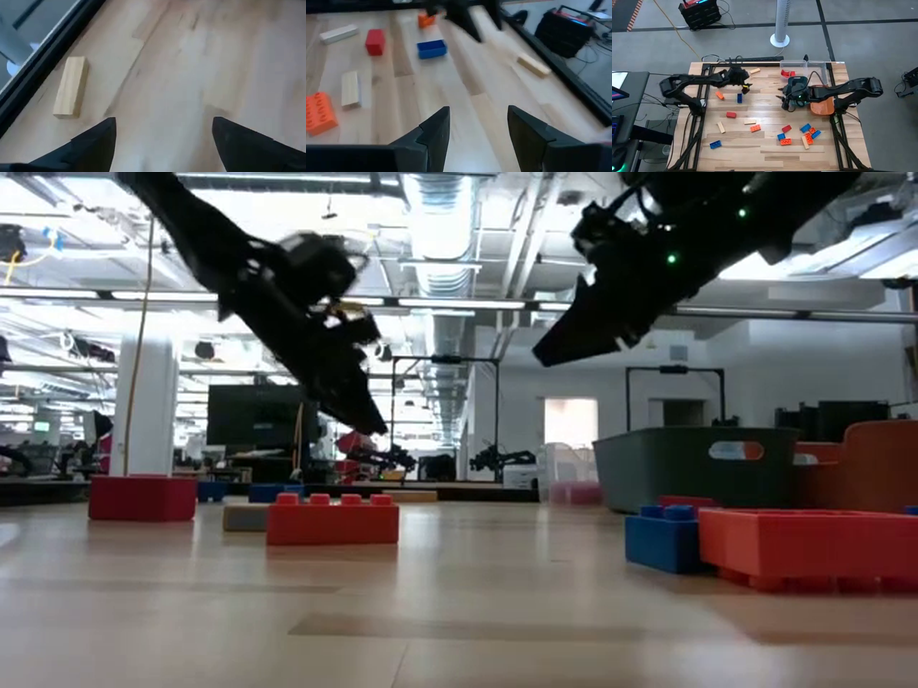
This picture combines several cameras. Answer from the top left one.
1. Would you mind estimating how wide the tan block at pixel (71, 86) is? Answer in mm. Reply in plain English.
The tan block at pixel (71, 86) is roughly 29 millimetres across.
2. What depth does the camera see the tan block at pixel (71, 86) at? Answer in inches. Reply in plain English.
The estimated depth of the tan block at pixel (71, 86) from the camera is 8.5 inches.
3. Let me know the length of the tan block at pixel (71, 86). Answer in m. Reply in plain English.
In real life, the tan block at pixel (71, 86) is about 0.079 metres long.
